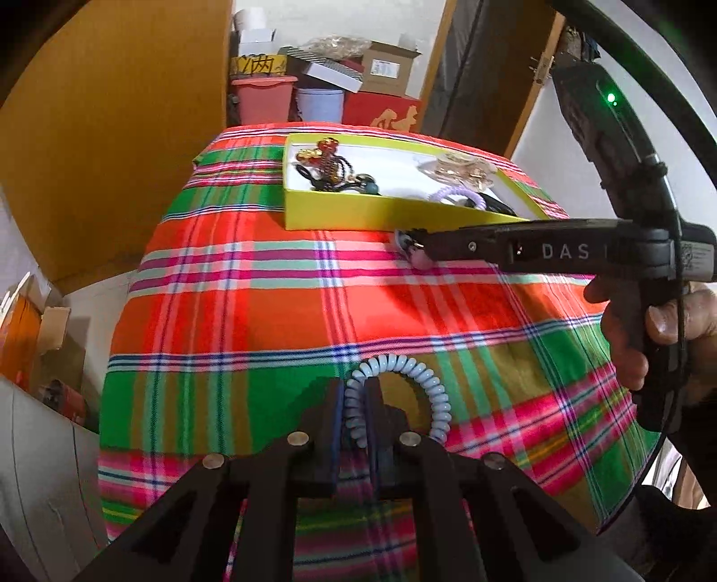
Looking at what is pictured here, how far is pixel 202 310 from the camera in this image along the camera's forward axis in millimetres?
141

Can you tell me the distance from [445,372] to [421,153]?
0.925ft

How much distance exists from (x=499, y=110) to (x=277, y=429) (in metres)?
2.40

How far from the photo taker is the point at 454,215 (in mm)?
205

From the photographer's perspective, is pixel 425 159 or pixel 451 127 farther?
pixel 451 127

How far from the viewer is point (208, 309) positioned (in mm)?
142

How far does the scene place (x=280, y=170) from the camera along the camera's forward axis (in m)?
0.25

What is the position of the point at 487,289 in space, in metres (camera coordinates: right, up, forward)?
(0.100, 0.017, 0.192)

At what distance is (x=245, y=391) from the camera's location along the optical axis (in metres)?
0.12

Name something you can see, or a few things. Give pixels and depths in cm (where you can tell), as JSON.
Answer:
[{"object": "pale blue coil hair tie", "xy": [403, 381]}, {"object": "desk", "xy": [251, 313], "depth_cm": 14.6}]

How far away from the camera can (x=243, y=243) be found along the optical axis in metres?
0.18

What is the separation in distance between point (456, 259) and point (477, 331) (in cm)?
4.9

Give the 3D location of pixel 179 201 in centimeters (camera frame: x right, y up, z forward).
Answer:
(-16.3, 10.2, 20.1)

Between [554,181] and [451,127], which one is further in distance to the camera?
[451,127]

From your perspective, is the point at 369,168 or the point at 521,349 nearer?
the point at 521,349

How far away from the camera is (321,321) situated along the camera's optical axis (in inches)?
5.95

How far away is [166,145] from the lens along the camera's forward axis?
484 mm

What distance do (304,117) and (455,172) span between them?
86.3 cm
